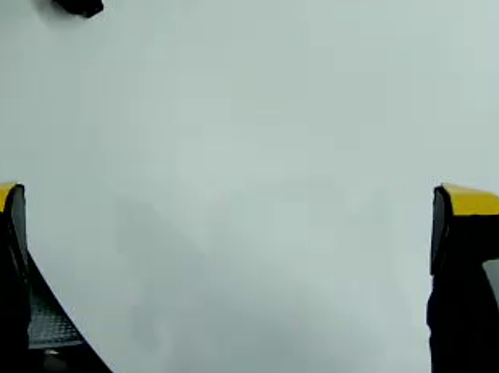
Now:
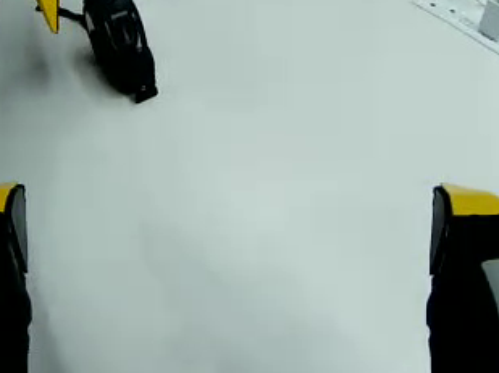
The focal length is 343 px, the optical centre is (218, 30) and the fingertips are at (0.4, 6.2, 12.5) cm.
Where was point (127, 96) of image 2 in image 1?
[80, 16]
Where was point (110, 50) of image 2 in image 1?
out of view
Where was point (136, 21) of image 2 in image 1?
out of view
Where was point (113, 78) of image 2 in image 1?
[67, 3]
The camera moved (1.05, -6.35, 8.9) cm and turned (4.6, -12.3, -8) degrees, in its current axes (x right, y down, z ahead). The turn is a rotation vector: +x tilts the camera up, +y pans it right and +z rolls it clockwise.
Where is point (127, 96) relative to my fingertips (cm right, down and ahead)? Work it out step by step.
Match in image 1: (80, 16)
Lens distortion: too large to triangulate
Estimated depth: about 31.4 cm
Right of the camera: about -8.6 cm
Down from the camera: about 6.3 cm
From the fingertips = (right, down, depth) - fingertips = (-8.6, 6.3, 31.4) - (0.4, 6.2, 12.5) = (-9.0, 0.1, 18.9) cm
Between the fingers? no
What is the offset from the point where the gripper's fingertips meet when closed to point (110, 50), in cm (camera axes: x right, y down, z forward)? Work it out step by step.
Match in image 1: out of view, so can't triangulate
Estimated depth: about 29.4 cm
Right of the camera: about -9.6 cm
Down from the camera: about 1.8 cm
From the fingertips = (right, down, depth) - fingertips = (-9.6, 1.8, 29.4) - (0.4, 6.2, 12.5) = (-10.0, -4.4, 16.9) cm
Between the fingers? no
